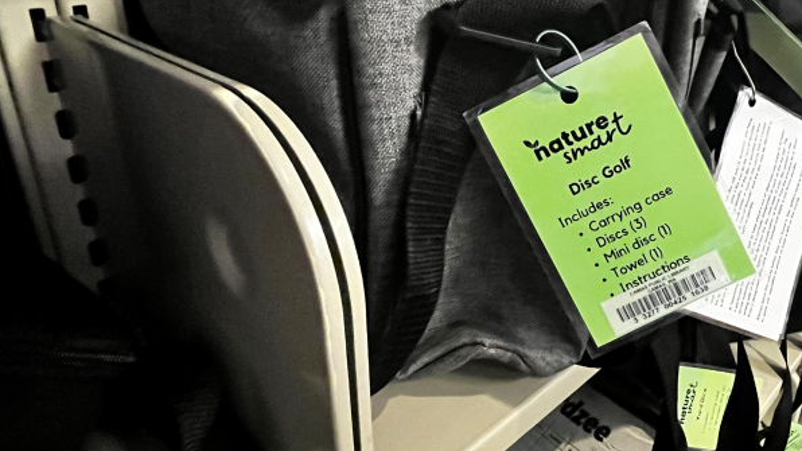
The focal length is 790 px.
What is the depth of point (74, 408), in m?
0.33
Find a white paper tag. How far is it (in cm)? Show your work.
Pixel: (767, 210)
Edge pixels: (751, 334), (781, 108)
Apparent size = sqrt((781 - 751)^2 + (334 - 108)^2) = 228 px
True size ≈ 15.3 cm
Depth = focal length * true size / apparent size = 790 * 15.3 / 228 = 53.0 cm
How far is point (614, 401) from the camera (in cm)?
71.7
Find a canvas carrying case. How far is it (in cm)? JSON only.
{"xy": [411, 93], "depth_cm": 35.1}
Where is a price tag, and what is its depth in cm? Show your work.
Pixel: (614, 189)
Edge pixels: (555, 67), (673, 313)
Apparent size = sqrt((673 - 555)^2 + (313 - 67)^2) = 273 px
True size ≈ 13.3 cm
Depth = focal length * true size / apparent size = 790 * 13.3 / 273 = 38.5 cm
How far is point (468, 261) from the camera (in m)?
0.40
